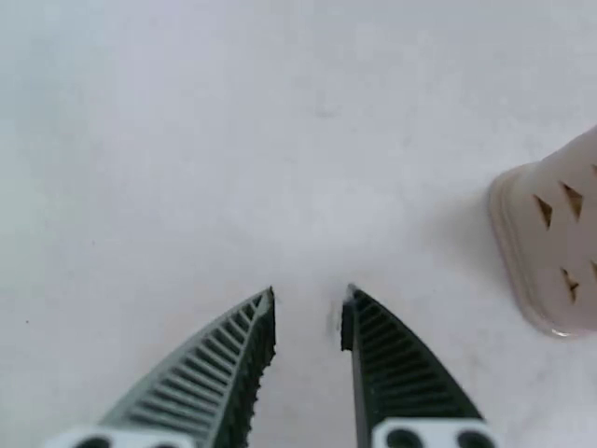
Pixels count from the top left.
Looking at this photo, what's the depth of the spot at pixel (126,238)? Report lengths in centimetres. Approx. 18 cm.
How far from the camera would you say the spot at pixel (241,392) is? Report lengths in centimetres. Approx. 9 cm.
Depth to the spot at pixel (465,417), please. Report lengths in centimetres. Approx. 8 cm.
